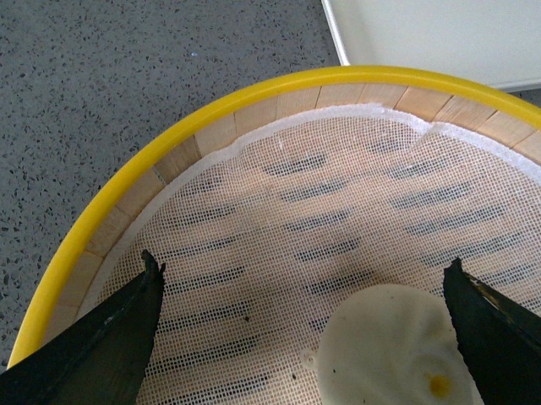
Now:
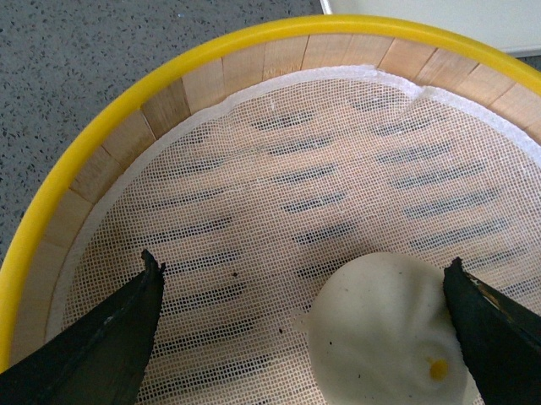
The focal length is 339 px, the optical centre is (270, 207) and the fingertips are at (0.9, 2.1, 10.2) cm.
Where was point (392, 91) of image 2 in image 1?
[401, 127]
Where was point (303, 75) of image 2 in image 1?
[311, 114]
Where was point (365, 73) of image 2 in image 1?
[373, 111]
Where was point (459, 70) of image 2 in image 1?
[477, 115]
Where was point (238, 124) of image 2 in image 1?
[247, 164]
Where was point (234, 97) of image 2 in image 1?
[243, 139]
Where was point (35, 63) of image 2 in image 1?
[54, 107]
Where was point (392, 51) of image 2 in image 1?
[406, 97]
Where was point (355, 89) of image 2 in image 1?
[363, 126]
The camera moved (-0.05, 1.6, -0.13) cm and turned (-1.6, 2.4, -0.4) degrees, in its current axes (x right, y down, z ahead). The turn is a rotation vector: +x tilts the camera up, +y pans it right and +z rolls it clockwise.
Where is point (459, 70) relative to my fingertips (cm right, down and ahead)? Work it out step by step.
Match in image 1: (477, 115)
Lens distortion: small
Without the rotation = (477, 115) rotated by (1.6, -2.4, 0.4) degrees = (460, 109)
Parallax in y = 109 - 70 = 39 px
Pixels from centre = 109 - 207 = -98 px
Depth = (focal length * move down - pixels from centre * move ahead) / parallax = (339 * 1.6 - (-98) * (-0.13)) / 39 = (542.4 - 12.74) / 39 = 529.66 / 39 = 13.6 cm
Right of the camera ≈ 7.7 cm
Down from the camera ≈ -5.6 cm
Offset = (right, down, depth) - fingertips = (7.7, -5.6, 13.6) - (0.9, 2.1, 10.2) = (6.8, -7.7, 3.4) cm
Would closing now pinch that exact spot? no
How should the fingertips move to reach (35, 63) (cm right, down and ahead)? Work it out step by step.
Match in image 1: (54, 107)
Lens distortion: small
Without the rotation = (54, 107) rotated by (1.6, -2.4, 0.4) degrees = (32, 92)
Parallax in y = 92 - 63 = 29 px
Pixels from centre = 92 - 207 = -115 px
Depth = (focal length * move down - pixels from centre * move ahead) / parallax = (339 * 1.6 - (-115) * (-0.13)) / 29 = (542.4 - 14.95) / 29 = 527.45 / 29 = 18.2 cm
Right of the camera ≈ -12.8 cm
Down from the camera ≈ -7.8 cm
Offset = (right, down, depth) - fingertips = (-12.8, -7.8, 18.2) - (0.9, 2.1, 10.2) = (-13.7, -9.9, 8.0) cm
Would closing now pinch that exact spot? no
